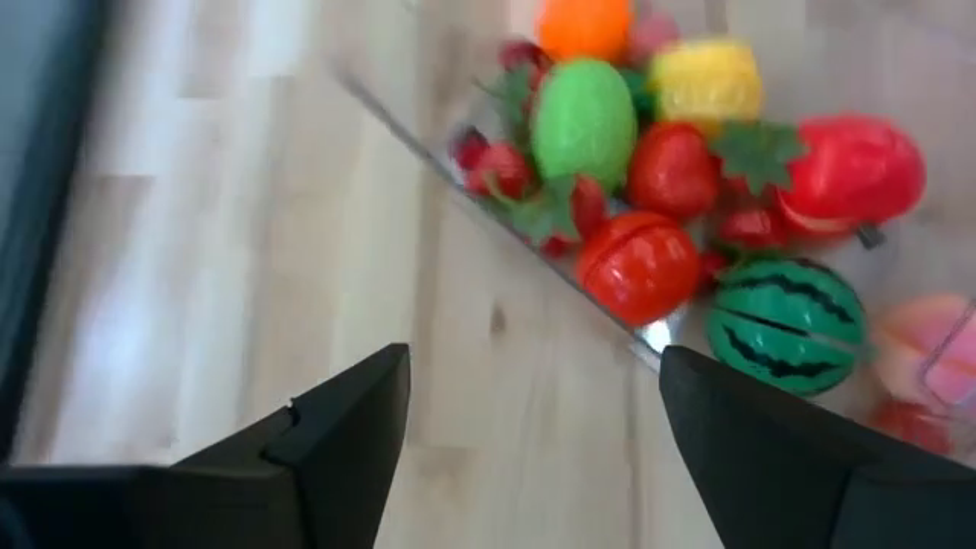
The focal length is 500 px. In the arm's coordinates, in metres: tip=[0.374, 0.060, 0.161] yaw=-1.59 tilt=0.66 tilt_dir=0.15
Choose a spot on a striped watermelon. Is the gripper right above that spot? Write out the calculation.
Striped watermelon: at (786, 317)
Spot straight below the gripper: (553, 403)
Error right in the picture ≈ 0.099 m
Error up in the picture ≈ 0.031 m
Picture right, in the arm's axes = (cos(yaw), sin(yaw)) = (cos(-1.59), sin(-1.59)) = (-0.019, -1.000)
Picture up, in the arm's axes = (-sin(yaw), cos(yaw)) = (1.000, -0.019)
Move = error right * picture right + error up * picture up = 0.099 * (-0.019, -1.000) + 0.031 * (1.000, -0.019) = (0.029, -0.100) m
Target = tip + move = (0.374, 0.060) + (0.029, -0.100) = (0.403, -0.040) m
Distance to move = sqrt(0.029^2 + (-0.100)^2) = 0.104 m
Lined up (within 0.02 m)? 0.104 >= 0.02, so no
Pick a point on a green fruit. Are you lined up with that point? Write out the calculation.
Green fruit: at (581, 119)
Spot straight below the gripper: (553, 403)
Error right in the picture ≈ 0.020 m
Error up in the picture ≈ 0.126 m
Picture right, in the arm's axes = (cos(yaw), sin(yaw)) = (cos(-1.59), sin(-1.59)) = (-0.019, -1.000)
Picture up, in the arm's axes = (-sin(yaw), cos(yaw)) = (1.000, -0.019)
Move = error right * picture right + error up * picture up = 0.020 * (-0.019, -1.000) + 0.126 * (1.000, -0.019) = (0.126, -0.022) m
Target = tip + move = (0.374, 0.060) + (0.126, -0.022) = (0.500, 0.038) m
Distance to move = sqrt(0.126^2 + (-0.022)^2) = 0.128 m
Lined up (within 0.02 m)? 0.128 >= 0.02, so no
